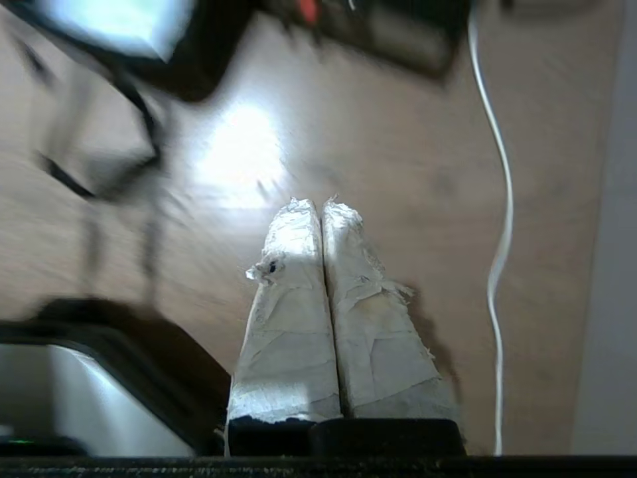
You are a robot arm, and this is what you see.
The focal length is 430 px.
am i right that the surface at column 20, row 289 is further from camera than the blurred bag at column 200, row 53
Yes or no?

yes

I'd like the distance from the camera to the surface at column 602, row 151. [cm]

About 65.6 centimetres.

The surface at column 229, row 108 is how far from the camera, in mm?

Estimated at 631 millimetres.

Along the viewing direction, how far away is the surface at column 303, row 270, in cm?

About 8.4 centimetres.

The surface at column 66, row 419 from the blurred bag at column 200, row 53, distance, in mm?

Straight line: 449 millimetres.

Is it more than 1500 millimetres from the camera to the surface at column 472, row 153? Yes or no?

no

